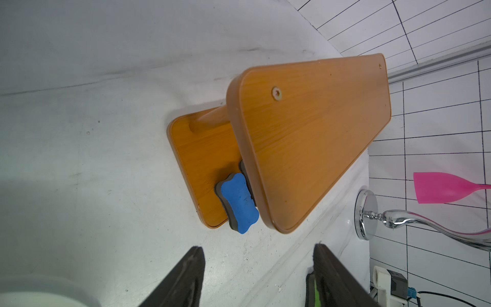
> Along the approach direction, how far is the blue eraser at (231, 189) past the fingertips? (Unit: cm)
Roughly 11.3cm ahead of the tips.
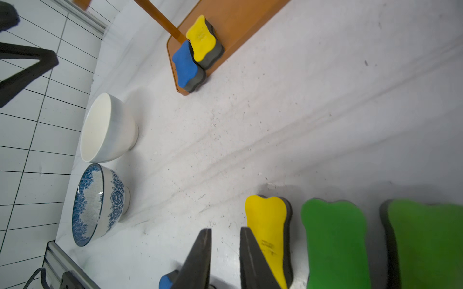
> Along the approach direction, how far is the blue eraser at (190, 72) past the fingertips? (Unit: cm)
Roughly 17.5cm ahead of the tips.
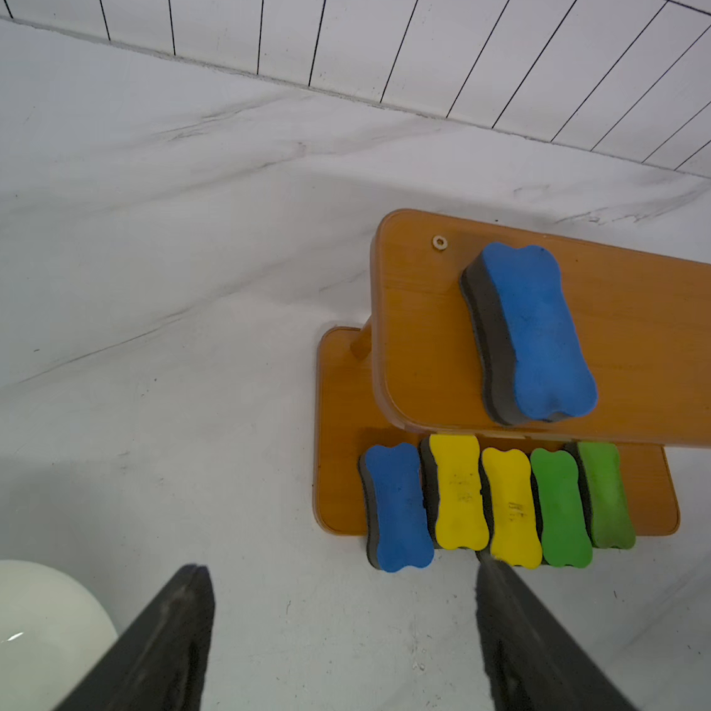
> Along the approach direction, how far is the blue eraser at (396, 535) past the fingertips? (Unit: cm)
Roughly 11.6cm ahead of the tips.
